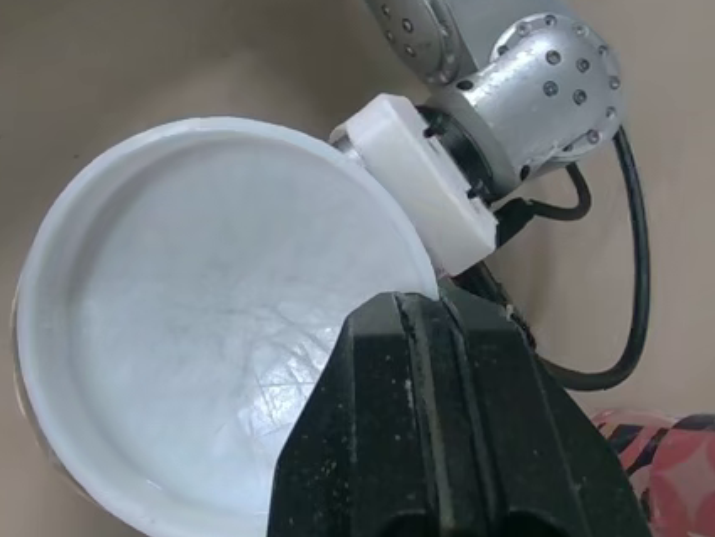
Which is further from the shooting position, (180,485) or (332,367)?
(180,485)

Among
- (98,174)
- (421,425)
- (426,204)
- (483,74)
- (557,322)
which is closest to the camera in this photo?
(421,425)

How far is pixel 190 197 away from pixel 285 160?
0.053ft

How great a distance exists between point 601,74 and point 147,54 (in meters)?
0.17

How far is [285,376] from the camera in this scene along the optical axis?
108 mm

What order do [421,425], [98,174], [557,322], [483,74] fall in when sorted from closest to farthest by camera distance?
[421,425] < [98,174] < [483,74] < [557,322]

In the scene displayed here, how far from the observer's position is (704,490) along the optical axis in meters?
0.25

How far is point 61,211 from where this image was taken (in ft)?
0.32

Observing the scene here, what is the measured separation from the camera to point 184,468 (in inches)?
4.13

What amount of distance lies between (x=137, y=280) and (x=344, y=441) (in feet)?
0.18

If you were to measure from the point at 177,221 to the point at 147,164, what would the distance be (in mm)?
10

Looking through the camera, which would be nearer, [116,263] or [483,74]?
[116,263]

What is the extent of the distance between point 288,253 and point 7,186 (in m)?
0.17

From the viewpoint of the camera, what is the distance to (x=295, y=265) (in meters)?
0.11

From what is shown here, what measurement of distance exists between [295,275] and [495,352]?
0.149ft

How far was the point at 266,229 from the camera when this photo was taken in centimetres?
10.7

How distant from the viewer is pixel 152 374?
0.11m

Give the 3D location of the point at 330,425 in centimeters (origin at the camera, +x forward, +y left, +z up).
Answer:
(6.7, 0.3, -1.6)

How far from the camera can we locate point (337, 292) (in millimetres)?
107

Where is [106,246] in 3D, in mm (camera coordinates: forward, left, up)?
(104, 39, 4)

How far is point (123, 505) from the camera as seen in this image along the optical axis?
0.325 feet

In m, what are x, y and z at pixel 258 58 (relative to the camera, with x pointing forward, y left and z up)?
(0.276, 0.042, 0.089)

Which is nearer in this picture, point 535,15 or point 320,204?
point 320,204
